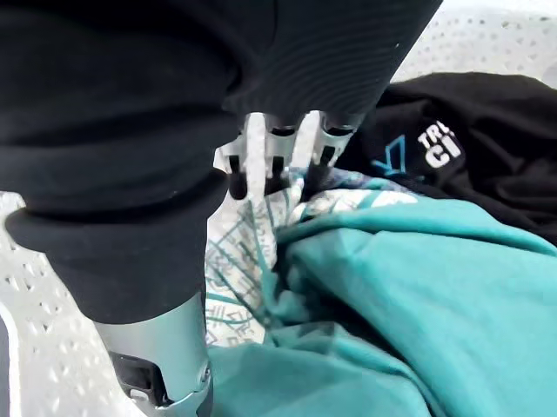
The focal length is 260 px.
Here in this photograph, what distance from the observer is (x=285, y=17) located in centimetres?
5.3

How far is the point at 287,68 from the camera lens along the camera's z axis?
6.5 cm

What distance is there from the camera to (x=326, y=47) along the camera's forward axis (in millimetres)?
61

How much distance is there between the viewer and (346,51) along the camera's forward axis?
0.06 meters

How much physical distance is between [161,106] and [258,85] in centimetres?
3.2

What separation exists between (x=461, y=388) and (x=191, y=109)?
0.419 feet

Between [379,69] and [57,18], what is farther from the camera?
[379,69]

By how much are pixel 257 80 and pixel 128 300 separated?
0.203ft

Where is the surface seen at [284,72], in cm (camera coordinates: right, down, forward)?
(0.3, -3.7, 6.6)

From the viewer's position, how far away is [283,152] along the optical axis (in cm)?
13.5

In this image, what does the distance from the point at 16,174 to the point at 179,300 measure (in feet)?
0.14

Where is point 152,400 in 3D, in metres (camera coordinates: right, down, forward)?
(-0.035, 0.054, 0.077)

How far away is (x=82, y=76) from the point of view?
0.120 ft

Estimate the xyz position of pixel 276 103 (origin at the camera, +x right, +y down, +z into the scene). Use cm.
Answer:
(0.2, -3.3, 7.7)

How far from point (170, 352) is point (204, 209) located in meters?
0.04

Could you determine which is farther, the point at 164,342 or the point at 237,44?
the point at 164,342

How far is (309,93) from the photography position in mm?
75

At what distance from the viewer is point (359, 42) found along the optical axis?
6.0 cm

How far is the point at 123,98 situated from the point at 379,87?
0.07 m

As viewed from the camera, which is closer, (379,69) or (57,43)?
(57,43)

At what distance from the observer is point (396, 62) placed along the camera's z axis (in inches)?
2.78
